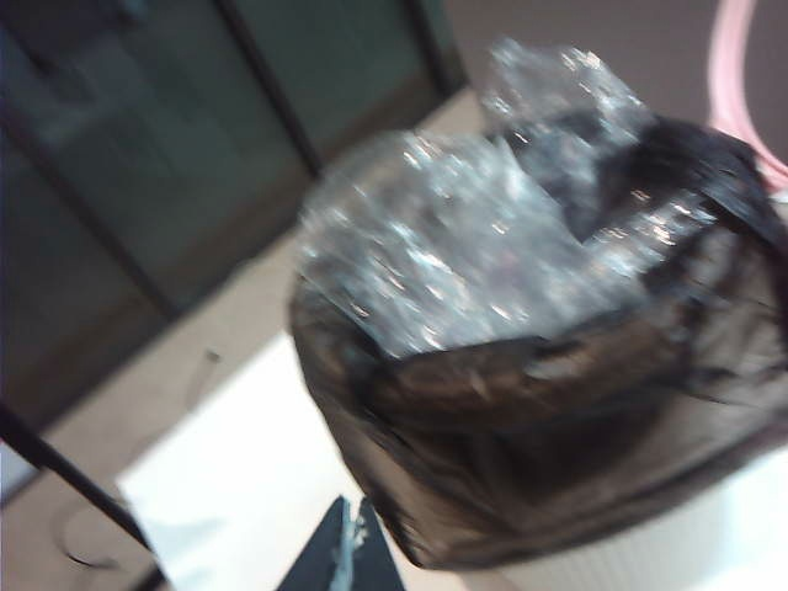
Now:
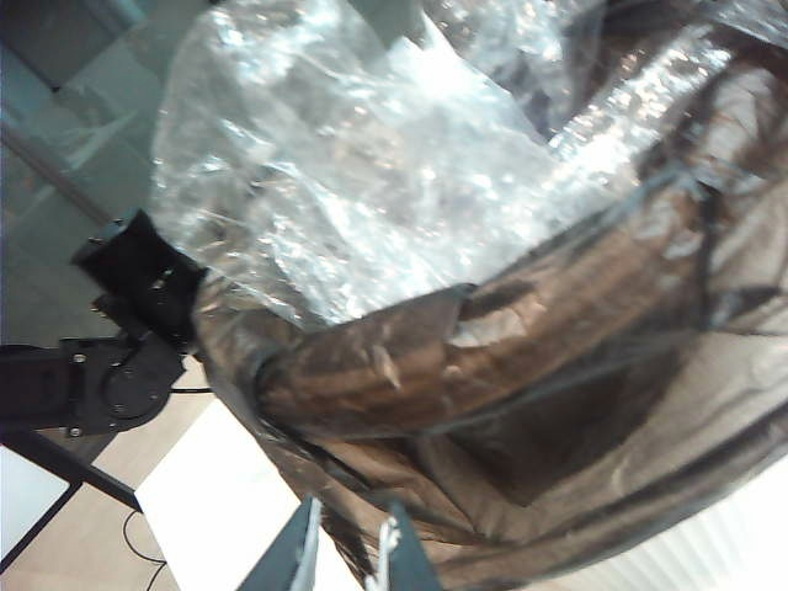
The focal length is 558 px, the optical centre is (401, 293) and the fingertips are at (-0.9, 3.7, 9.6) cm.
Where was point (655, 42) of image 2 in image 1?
[664, 194]
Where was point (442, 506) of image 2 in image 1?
[478, 495]
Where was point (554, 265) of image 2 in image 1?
[601, 335]
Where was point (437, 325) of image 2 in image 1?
[517, 361]
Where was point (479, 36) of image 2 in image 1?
[533, 151]
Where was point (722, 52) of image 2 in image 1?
[710, 216]
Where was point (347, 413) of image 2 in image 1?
[441, 411]
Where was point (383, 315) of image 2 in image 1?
[476, 349]
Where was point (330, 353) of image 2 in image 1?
[435, 369]
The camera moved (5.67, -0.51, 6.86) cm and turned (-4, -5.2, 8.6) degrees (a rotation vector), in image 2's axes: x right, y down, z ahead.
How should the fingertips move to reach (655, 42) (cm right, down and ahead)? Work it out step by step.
In image 1: (664, 194)
Lens distortion: small
Without the rotation = (664, 194) rotated by (4, 5.2, -8.6) degrees = (712, 102)
Shift in y = 102 − 42 = 60 px
Pixels from centre = 102 − 293 = -191 px
Depth = (focal length × move down − pixels from centre × move ahead) / shift = (558 × (-0.51) − (-191) × 6.86) / 60 = (-284.58 − (-1310.26)) / 60 = 1025.68 / 60 = 17.1 cm
Right of the camera = (x − centre x) × depth / focal length = (655 − 401) × 17.1 / 558 = 7.8 cm
Down from the camera = (y − centre y) × depth / focal length = (42 − 293) × 17.1 / 558 = -7.7 cm
From the fingertips = (right, down, depth) − fingertips = (7.8, -7.7, 17.1) − (-0.9, 3.7, 9.6) = (8.7, -11.4, 7.5) cm
If I closed now, would that point be between the fingertips? no
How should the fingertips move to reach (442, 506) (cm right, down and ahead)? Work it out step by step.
In image 1: (478, 495)
Lens distortion: small
Without the rotation = (478, 495) rotated by (4, 5.2, -8.6) degrees = (555, 438)
Shift in x = 555 − 442 = 113 px
Pixels from centre = 555 − 401 = 154 px
Depth = (focal length × move right − pixels from centre × move ahead) / shift = (558 × 5.67 − 154 × 6.86) / 113 = (3163.86 − 1056.44) / 113 = 2107.42 / 113 = 18.6 cm
Right of the camera = (x − centre x) × depth / focal length = (442 − 401) × 18.6 / 558 = 1.4 cm
Down from the camera = (y − centre y) × depth / focal length = (506 − 293) × 18.6 / 558 = 7.1 cm
From the fingertips = (right, down, depth) − fingertips = (1.4, 7.1, 18.6) − (-0.9, 3.7, 9.6) = (2.3, 3.4, 9.0) cm
If I closed now, would that point be between the fingertips? no
